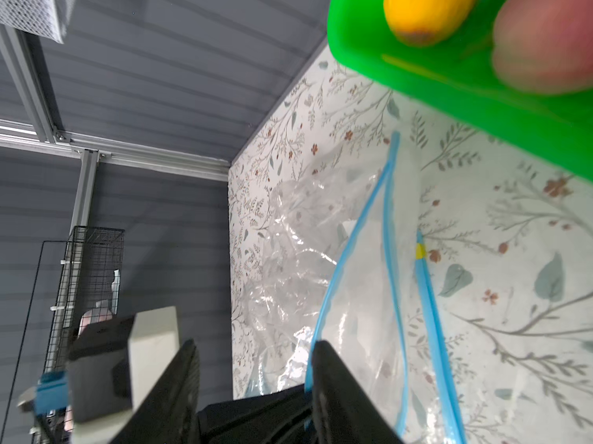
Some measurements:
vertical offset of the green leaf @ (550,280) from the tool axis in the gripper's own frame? down 3.7cm
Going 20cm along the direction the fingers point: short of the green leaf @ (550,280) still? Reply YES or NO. NO
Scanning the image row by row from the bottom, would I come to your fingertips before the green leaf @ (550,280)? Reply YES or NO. YES
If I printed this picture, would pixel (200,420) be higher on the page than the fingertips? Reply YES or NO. NO
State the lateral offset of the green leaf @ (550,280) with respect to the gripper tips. right 19.8cm
